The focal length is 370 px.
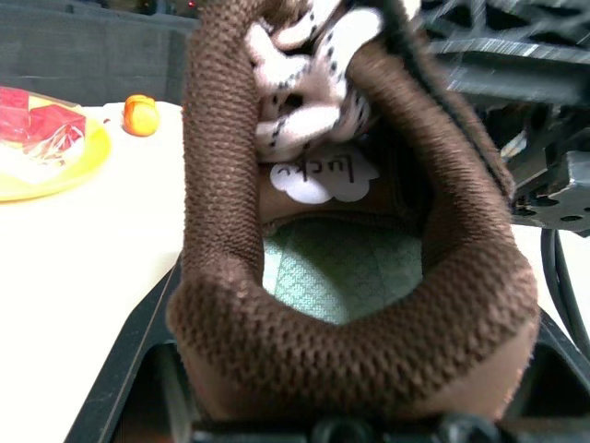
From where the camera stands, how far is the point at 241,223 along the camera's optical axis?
57mm

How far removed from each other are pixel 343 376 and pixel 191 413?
0.097 ft

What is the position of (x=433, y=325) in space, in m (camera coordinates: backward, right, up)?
(-0.054, 0.020, -0.015)

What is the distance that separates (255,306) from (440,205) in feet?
0.112

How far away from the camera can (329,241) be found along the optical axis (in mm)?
92

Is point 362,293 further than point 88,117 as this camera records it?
No

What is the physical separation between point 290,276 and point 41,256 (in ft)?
0.890

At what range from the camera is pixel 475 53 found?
0.068 meters

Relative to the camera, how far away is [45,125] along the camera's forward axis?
0.371 m

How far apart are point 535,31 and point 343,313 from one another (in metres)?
0.068

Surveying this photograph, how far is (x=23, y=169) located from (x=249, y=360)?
1.210ft

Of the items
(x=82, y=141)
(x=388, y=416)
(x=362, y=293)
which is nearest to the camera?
(x=388, y=416)

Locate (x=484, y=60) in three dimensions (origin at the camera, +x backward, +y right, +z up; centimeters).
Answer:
(-6.9, 3.6, 3.1)

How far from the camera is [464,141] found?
59mm

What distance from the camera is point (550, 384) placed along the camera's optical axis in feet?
0.216

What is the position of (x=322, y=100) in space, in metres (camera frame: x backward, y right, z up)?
(-0.062, 0.005, 0.021)

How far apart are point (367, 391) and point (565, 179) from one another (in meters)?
0.065

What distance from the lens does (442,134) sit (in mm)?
59

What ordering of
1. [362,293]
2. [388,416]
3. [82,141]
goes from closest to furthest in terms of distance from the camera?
[388,416], [362,293], [82,141]

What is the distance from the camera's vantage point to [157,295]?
72 millimetres

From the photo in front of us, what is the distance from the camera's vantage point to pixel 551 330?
0.220 ft

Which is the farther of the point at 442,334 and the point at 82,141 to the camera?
the point at 82,141
